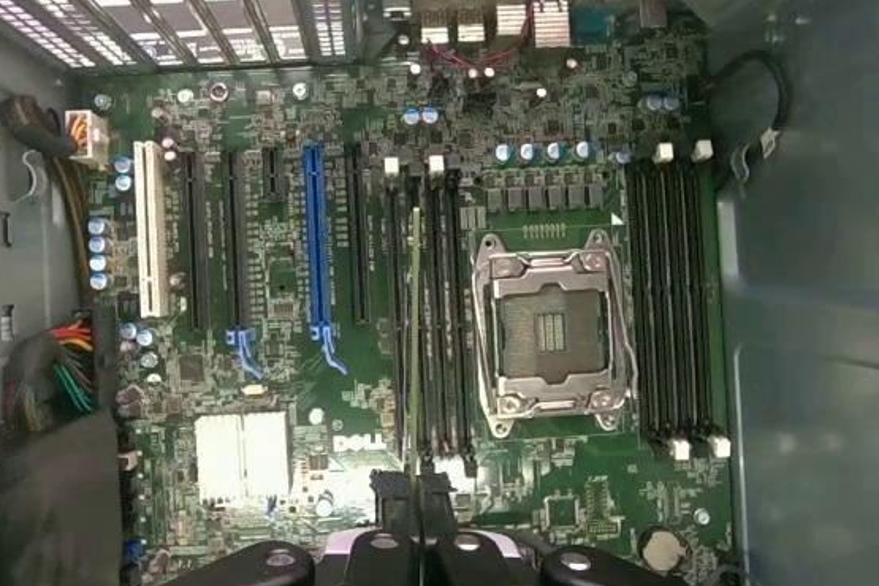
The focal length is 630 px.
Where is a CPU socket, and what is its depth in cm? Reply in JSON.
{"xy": [556, 357], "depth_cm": 31.5}
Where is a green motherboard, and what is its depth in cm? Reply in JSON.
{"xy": [266, 379], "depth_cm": 31.5}
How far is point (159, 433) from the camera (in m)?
0.313
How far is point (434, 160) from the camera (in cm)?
30.1
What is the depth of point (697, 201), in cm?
31.9
